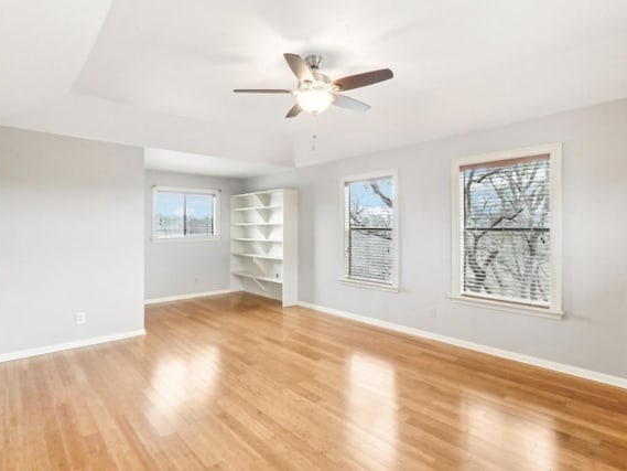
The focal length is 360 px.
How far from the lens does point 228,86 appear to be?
329 centimetres

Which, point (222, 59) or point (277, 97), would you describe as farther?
point (277, 97)

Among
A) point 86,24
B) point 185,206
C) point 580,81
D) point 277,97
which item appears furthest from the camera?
point 185,206

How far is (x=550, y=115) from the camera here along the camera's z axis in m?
3.40

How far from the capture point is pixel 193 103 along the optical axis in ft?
12.0

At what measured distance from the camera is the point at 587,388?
3.01 meters

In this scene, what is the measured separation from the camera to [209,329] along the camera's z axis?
15.7 feet

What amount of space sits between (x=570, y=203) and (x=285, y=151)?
3809 mm

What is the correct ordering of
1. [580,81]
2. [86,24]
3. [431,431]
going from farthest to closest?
[580,81], [431,431], [86,24]

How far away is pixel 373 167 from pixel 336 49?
2445mm

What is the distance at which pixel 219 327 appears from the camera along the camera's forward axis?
488 cm

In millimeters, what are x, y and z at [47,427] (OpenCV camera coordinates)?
(-1828, 1319, 2427)

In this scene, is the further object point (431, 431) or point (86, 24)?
point (431, 431)

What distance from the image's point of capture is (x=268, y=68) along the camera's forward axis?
2951mm

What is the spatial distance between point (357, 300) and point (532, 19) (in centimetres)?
382

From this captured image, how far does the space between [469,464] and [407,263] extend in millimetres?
2741

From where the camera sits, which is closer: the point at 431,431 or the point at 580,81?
the point at 431,431

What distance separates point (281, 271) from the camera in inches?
251

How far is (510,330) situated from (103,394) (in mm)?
3852

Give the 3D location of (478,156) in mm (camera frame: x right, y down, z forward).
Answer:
(1799, -865, 3893)

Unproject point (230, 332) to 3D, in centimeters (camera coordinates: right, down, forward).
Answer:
(-108, 126, 463)

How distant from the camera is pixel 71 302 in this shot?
3993 mm

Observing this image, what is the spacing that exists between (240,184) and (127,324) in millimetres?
3848
